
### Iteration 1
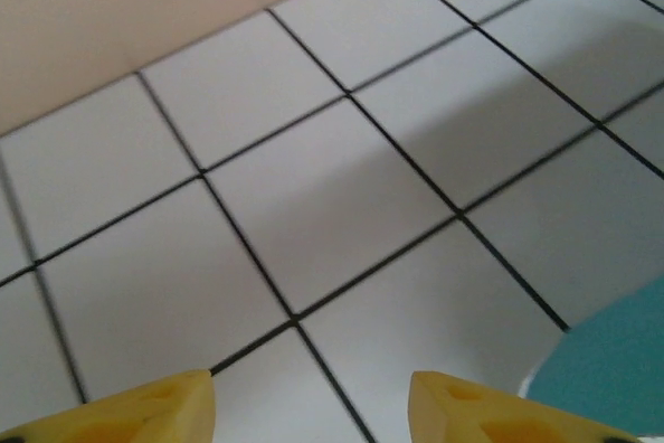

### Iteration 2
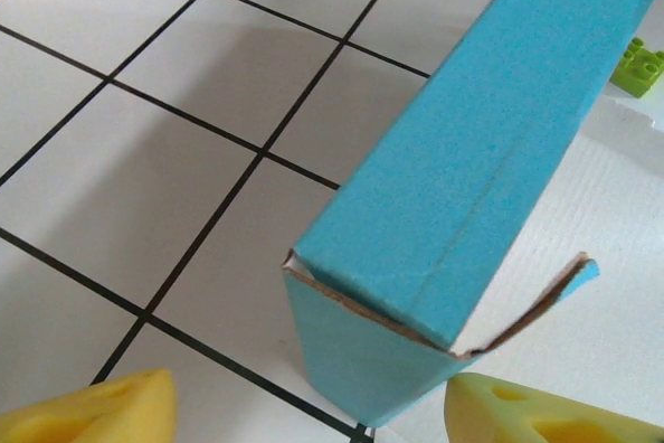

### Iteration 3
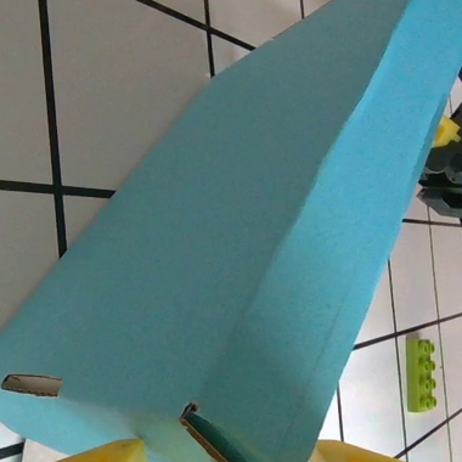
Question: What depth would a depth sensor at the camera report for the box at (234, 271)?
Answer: 10.4cm

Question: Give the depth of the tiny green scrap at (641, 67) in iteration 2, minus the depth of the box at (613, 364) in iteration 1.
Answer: 7.6cm

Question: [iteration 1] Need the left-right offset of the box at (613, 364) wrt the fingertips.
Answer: 13.2cm to the right

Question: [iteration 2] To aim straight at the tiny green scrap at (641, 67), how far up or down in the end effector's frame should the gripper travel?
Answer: 4.3cm up

